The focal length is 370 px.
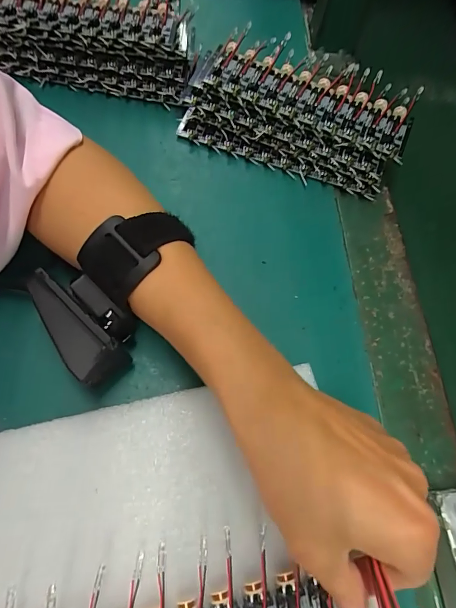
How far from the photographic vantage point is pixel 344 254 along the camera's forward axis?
27.2cm

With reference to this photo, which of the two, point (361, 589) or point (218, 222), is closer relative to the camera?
point (361, 589)

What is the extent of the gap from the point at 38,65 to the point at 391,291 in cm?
32.6

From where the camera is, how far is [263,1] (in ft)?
1.38

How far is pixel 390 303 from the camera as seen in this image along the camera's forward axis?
0.26m

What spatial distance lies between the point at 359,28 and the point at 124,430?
41.4 centimetres

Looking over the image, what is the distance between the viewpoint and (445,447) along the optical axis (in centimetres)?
22.7

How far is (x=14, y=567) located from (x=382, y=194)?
0.33 m

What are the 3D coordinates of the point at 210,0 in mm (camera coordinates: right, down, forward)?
(-21, -356, 438)

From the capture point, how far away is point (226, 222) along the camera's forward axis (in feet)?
0.93

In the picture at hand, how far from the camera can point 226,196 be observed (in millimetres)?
291

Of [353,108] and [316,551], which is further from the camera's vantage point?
[353,108]

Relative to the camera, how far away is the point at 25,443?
19.4 cm

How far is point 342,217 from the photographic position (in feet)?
0.94

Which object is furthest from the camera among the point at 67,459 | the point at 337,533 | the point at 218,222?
the point at 218,222

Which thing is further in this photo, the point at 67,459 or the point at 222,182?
the point at 222,182

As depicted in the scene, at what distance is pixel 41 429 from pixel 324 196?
0.823 ft

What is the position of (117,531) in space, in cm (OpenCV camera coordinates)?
(-5.4, 11.1, 18.3)

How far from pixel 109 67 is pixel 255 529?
13.40 inches

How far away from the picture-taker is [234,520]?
0.613ft

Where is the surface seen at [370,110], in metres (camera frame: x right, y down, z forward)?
(0.112, -0.152, 0.293)

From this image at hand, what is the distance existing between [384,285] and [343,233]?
0.160ft

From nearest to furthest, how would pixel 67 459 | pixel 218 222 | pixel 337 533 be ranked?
pixel 337 533
pixel 67 459
pixel 218 222
